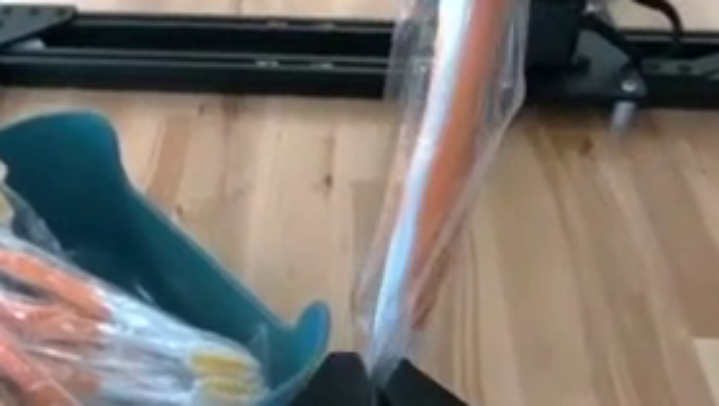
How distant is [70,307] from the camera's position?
0.325 metres

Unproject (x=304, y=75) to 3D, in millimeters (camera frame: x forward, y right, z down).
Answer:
(567, -38, -85)

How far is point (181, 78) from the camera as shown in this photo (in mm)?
567

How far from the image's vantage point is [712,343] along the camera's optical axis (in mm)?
417

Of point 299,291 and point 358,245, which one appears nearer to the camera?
point 299,291

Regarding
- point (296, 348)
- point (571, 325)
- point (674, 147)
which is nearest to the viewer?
point (296, 348)

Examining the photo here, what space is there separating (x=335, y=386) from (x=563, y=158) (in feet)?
1.513

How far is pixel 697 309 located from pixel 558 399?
0.332 feet

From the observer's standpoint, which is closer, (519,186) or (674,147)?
(519,186)

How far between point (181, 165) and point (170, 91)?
0.284 ft

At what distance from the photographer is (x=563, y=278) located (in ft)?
1.462

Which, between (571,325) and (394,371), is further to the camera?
(571,325)

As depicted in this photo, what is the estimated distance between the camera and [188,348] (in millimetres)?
324

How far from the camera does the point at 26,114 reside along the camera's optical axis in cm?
54.0

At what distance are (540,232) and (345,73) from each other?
17.6 cm

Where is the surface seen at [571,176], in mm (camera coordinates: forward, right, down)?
(518, 127, -15)

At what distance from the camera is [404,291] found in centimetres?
10.3

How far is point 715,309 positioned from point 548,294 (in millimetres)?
84

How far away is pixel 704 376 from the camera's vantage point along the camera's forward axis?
1.312 feet

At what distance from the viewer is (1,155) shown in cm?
38.1

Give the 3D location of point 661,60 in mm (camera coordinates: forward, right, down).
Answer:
(585, 201, -95)

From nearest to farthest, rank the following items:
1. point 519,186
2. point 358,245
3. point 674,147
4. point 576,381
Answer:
point 576,381
point 358,245
point 519,186
point 674,147

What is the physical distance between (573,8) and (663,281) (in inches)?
7.50
